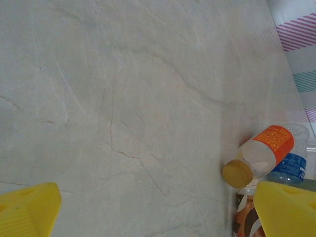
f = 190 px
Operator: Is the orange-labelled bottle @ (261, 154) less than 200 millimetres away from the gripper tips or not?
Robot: no
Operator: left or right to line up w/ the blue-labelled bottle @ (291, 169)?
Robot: Right, no doubt.
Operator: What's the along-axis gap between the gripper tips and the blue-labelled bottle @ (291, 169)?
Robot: Roughly 0.232 metres.
